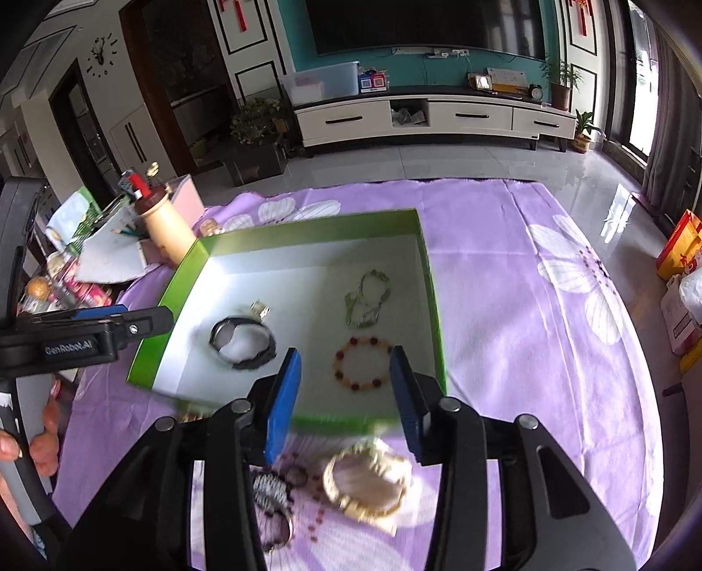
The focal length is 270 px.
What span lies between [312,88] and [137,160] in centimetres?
205.7

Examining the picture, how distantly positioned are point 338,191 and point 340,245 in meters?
0.193

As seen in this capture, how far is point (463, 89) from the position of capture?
1332 mm

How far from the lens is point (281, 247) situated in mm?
315

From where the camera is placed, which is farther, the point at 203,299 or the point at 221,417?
the point at 203,299

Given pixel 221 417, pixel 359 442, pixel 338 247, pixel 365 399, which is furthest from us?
pixel 338 247

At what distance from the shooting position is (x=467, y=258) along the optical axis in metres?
0.304

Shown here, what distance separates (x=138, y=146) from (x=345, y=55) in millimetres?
2141

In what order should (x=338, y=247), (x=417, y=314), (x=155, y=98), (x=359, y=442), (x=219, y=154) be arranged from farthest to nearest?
(x=219, y=154) > (x=155, y=98) > (x=338, y=247) > (x=417, y=314) > (x=359, y=442)

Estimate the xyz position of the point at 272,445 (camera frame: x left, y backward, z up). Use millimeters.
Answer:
(22, -69, -48)

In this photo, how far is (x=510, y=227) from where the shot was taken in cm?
32.7

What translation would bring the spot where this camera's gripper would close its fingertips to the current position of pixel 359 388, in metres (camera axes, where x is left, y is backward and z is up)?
(-0.010, -0.095, -0.053)

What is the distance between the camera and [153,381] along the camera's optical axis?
0.218 metres

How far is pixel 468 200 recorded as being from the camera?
384mm

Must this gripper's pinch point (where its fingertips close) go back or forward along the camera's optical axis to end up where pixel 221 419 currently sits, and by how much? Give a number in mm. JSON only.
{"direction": "back", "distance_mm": 61}

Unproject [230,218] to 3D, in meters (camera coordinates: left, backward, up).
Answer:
(0.225, -0.477, 0.129)

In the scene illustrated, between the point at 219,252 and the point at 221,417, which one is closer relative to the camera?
the point at 221,417

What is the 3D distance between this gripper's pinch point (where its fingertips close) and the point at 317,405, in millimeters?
118

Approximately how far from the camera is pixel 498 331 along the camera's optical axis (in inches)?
9.22

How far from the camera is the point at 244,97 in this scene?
158.4cm

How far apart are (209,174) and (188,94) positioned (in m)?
1.684

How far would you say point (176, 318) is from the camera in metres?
0.267

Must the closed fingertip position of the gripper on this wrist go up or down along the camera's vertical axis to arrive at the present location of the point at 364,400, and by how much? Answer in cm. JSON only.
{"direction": "down", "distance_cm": 6.1}

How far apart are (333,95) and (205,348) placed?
5.558ft

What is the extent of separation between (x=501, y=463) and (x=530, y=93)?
2251 millimetres

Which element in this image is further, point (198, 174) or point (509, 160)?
point (198, 174)

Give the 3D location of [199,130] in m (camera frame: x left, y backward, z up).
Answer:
(1.750, -2.470, 1.849)
